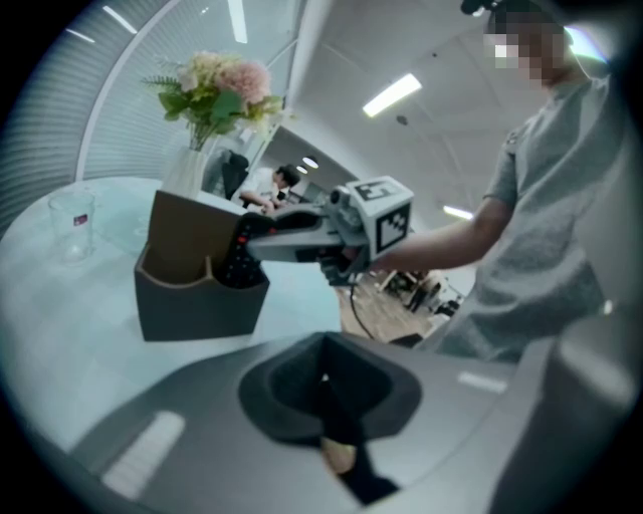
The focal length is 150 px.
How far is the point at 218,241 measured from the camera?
0.175 metres

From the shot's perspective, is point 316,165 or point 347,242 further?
point 316,165

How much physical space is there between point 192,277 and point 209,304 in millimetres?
53

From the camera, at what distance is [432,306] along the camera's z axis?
11.862 feet

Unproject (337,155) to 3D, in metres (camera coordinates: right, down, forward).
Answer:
(0.316, -2.323, 3.036)

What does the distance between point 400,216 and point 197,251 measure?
249mm

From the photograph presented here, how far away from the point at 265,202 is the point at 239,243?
1239 mm

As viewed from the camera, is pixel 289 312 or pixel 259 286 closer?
pixel 259 286

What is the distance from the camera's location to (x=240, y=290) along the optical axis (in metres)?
0.175

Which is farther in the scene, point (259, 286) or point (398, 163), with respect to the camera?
point (398, 163)

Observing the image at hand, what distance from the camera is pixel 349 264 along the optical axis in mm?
184

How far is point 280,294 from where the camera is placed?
35.8cm

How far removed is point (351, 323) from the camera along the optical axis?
1.781 meters

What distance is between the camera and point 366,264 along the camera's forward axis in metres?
0.186

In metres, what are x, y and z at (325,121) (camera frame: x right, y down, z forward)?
(0.042, -2.960, 2.646)

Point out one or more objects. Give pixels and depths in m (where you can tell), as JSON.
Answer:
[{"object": "container", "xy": [190, 306], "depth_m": 0.136}, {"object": "clear glass", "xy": [71, 223]}]

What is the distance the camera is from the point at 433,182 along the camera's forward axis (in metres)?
3.488

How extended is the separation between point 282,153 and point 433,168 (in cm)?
401.8
